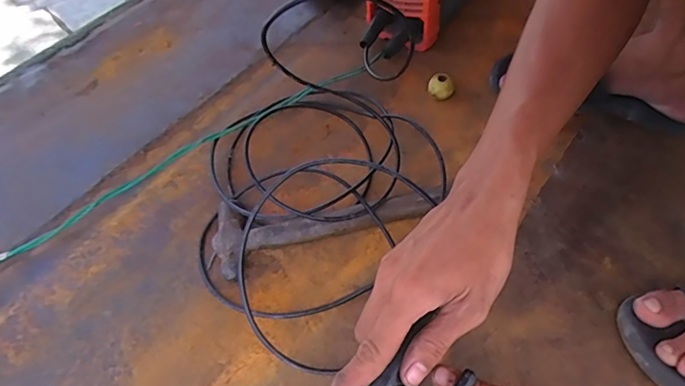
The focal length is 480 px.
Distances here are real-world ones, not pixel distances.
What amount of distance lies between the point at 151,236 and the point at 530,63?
420mm

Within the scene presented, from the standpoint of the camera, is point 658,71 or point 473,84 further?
point 473,84

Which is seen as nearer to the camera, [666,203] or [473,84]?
[666,203]

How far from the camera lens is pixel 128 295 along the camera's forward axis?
1.607 feet

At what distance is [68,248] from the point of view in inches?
20.76

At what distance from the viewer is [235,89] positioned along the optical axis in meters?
0.660

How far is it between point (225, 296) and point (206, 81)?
0.343 meters

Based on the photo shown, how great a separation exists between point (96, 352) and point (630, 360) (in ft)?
1.578

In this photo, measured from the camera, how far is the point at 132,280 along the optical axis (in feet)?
1.648

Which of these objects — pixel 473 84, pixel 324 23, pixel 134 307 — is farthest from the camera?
pixel 324 23

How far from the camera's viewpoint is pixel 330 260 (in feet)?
1.640

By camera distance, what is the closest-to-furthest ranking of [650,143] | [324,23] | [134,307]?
[134,307]
[650,143]
[324,23]

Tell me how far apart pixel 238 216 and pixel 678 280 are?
44.8cm

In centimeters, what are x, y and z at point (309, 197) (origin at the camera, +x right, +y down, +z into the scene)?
(-3.8, 0.5, 55.8)

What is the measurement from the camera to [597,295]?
1.478ft

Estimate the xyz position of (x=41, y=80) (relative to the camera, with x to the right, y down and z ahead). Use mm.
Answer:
(-427, -160, 693)

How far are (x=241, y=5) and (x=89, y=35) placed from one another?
0.240 metres

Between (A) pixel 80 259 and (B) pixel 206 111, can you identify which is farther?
(B) pixel 206 111

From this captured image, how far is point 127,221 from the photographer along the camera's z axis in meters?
0.545

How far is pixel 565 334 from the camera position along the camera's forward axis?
425 millimetres

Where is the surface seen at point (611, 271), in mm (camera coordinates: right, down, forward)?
(270, 79, 466)

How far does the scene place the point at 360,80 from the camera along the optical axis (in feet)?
2.099

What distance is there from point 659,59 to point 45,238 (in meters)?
0.697
